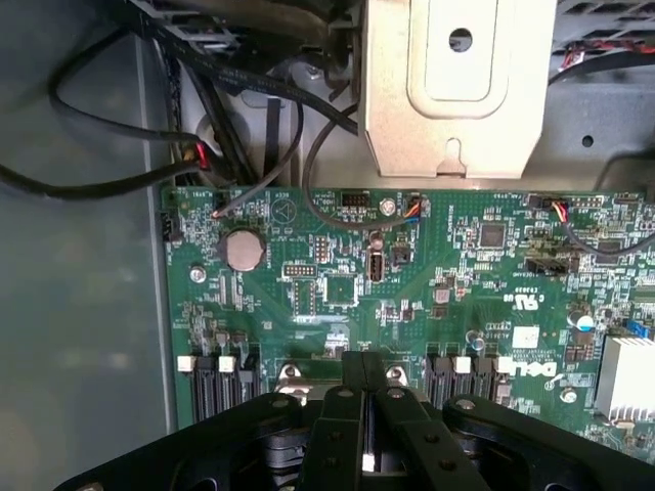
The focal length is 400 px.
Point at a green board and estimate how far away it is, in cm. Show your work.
Pixel: (487, 271)
Edge pixels: (167, 250), (626, 334)
Size in the image = √((626 - 167)² + (334 - 250)²) = 467 px
Physical size ≈ 23.6 cm
Distance from the camera = focal length · physical size / size in the image = 400 · 23.6 / 467 = 20.2 cm
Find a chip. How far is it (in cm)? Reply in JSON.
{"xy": [492, 232], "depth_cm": 19.4}
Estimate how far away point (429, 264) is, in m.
0.199
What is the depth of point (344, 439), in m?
0.084
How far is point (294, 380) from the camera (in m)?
0.212
